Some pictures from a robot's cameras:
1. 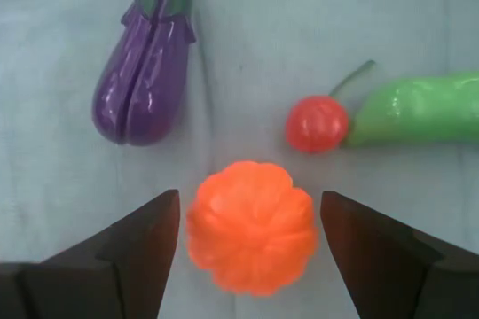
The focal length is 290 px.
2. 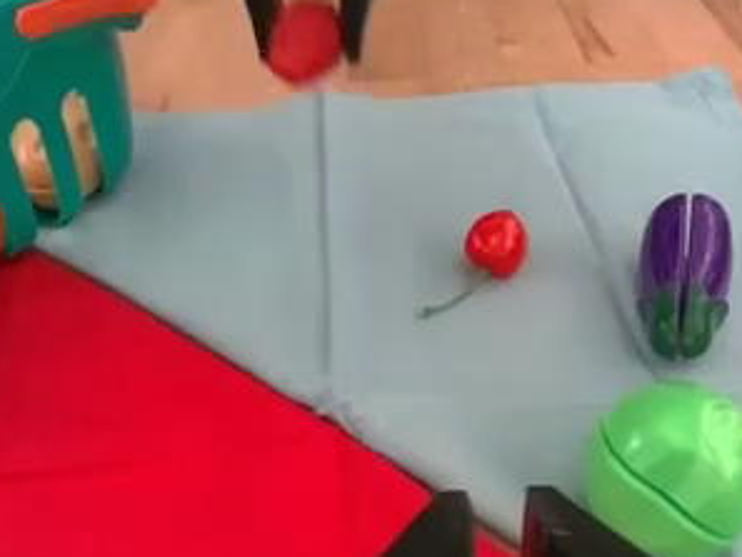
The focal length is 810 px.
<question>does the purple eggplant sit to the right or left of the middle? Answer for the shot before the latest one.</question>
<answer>Left</answer>
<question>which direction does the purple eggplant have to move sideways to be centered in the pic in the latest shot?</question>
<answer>Left</answer>
